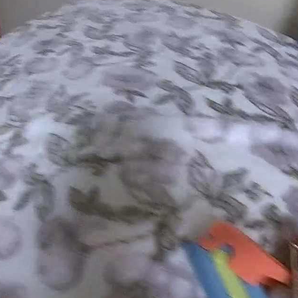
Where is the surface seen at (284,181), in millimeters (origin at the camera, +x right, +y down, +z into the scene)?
(124, 26, 247)

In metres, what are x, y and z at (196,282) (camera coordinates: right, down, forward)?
(0.033, 0.096, 0.192)

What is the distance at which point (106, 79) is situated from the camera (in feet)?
1.194

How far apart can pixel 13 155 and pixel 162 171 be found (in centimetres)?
16.2

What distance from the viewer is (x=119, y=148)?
0.281 meters

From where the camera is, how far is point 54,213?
240mm

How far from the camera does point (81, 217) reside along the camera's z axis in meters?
0.235

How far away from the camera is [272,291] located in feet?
0.579

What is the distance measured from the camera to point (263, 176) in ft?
0.825

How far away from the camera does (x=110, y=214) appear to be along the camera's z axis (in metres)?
0.234

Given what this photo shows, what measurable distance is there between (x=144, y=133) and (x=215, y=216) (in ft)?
0.361

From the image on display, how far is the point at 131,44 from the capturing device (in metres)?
0.423

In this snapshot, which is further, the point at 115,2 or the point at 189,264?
the point at 115,2

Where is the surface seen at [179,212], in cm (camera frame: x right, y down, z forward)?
(2.5, 5.1, 23.2)

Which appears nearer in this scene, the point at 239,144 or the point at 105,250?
the point at 105,250

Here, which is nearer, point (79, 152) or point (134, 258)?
point (134, 258)

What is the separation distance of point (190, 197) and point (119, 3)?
0.488 meters

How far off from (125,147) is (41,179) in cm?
8.6

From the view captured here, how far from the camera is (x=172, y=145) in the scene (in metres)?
0.279

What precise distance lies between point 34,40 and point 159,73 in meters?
0.274

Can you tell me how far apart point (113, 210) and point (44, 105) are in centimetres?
18.0

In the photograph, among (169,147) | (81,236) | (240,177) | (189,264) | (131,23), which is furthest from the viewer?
(131,23)

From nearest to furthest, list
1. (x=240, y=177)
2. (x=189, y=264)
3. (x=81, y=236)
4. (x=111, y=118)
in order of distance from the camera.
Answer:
(x=189, y=264) → (x=81, y=236) → (x=240, y=177) → (x=111, y=118)
